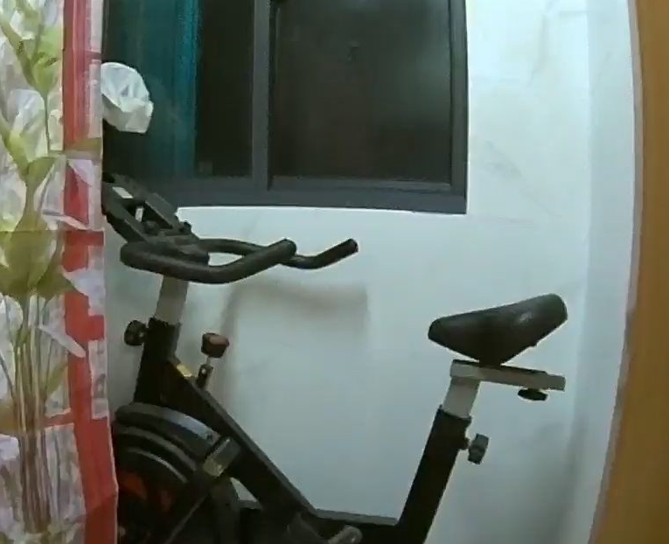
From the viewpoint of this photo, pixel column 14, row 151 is 94 centimetres away.
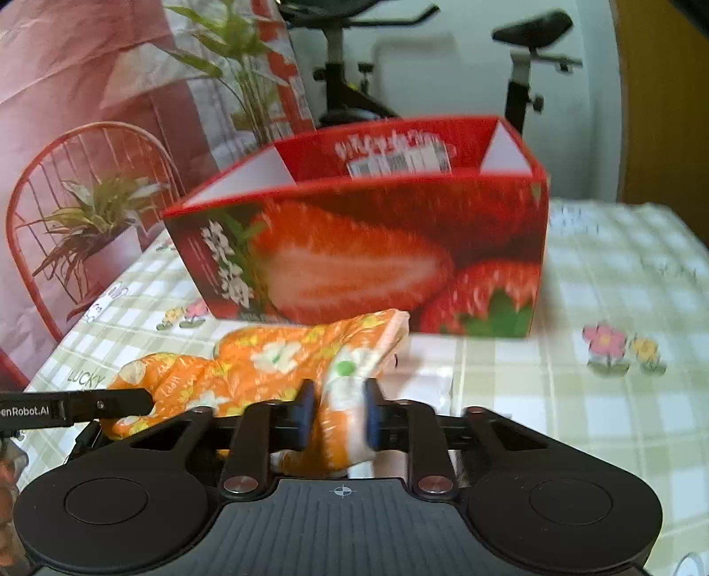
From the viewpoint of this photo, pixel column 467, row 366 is 23 centimetres away.
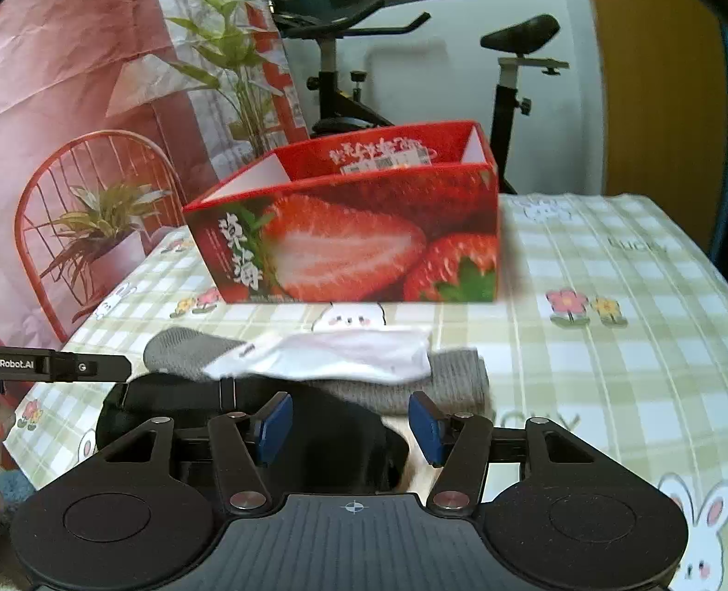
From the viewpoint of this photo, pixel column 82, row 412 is 29 centimetres away.
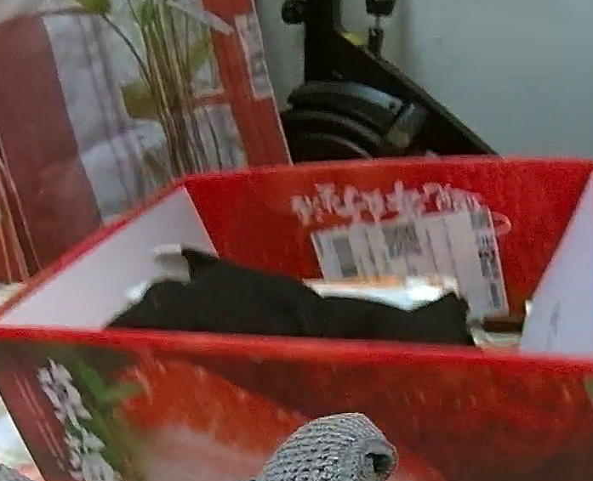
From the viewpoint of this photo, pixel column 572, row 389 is 18 centimetres away.
